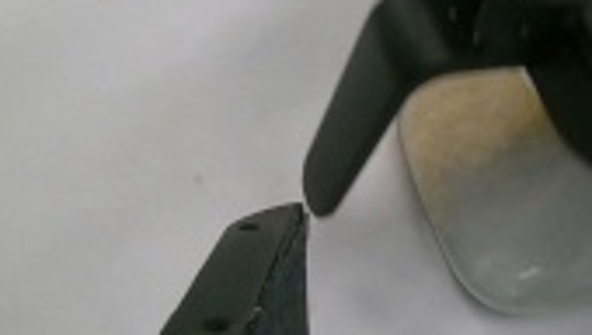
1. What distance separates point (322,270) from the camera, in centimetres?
~18.6 cm
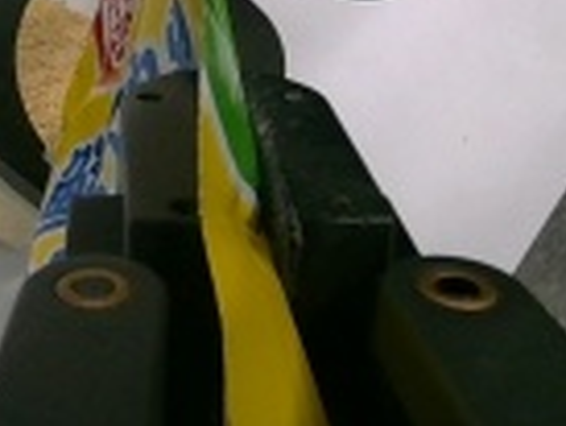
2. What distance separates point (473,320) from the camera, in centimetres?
~7.5 cm
